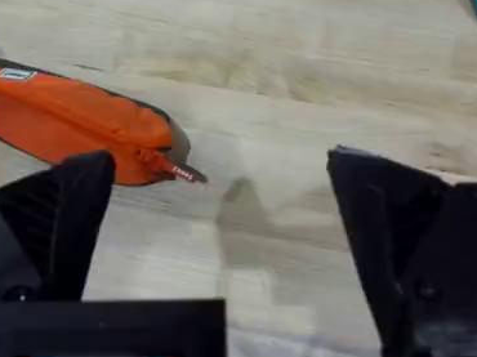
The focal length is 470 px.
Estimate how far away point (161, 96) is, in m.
0.49
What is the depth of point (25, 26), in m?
0.52
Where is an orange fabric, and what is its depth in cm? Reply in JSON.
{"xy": [53, 115], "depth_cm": 41.3}
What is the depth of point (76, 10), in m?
0.52
